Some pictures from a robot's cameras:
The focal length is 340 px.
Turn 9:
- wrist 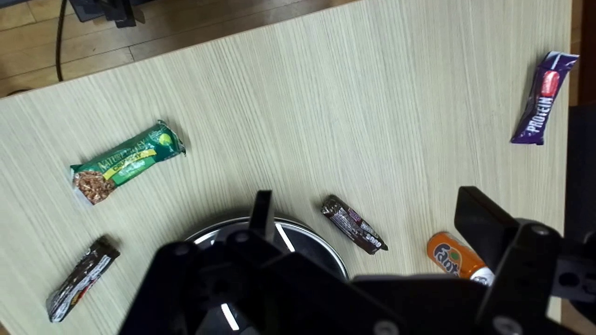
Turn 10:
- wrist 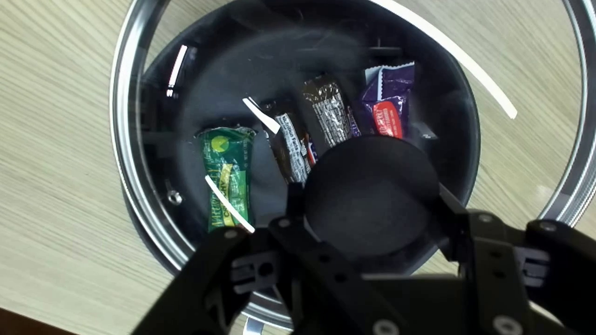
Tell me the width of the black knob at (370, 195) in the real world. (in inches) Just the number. 2.2
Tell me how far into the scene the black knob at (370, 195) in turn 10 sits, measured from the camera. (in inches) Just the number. 5.7
